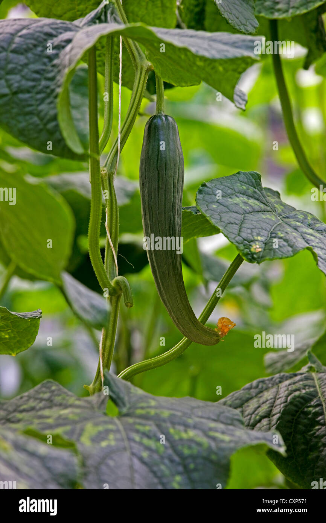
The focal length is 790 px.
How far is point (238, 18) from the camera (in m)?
0.987
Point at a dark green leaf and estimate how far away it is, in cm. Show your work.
Location: (175, 56)
Opposite edges: (67, 47), (253, 63)
Span in the image = sqrt((253 - 67)^2 + (63 - 47)^2) = 187 px
Physical span: about 18.1 cm
Distance from the camera = focal length * physical span / span in the image = 790 * 18.1 / 187 = 76.5 cm
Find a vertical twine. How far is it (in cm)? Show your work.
Location: (107, 227)
Opposite edges: (102, 387), (120, 0)
Span in the image = sqrt((120 - 102)^2 + (387 - 0)^2) = 387 px
Physical span: about 44.6 cm
Distance from the camera = focal length * physical span / span in the image = 790 * 44.6 / 387 = 91.0 cm
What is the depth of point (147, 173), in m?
0.887
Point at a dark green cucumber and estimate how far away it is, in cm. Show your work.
Location: (168, 222)
Opposite edges: (154, 115), (186, 336)
Span in the image = sqrt((186 - 154)^2 + (336 - 115)^2) = 223 px
Physical span: about 25.2 cm
Distance from the camera = focal length * physical span / span in the image = 790 * 25.2 / 223 = 89.3 cm
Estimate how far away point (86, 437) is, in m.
0.766
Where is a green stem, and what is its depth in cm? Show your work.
Location: (95, 178)
Opposite edges: (90, 50), (101, 287)
Span in the image = sqrt((101 - 90)^2 + (287 - 50)^2) = 237 px
Physical span: about 24.5 cm
Distance from the camera = focal length * physical span / span in the image = 790 * 24.5 / 237 = 81.7 cm
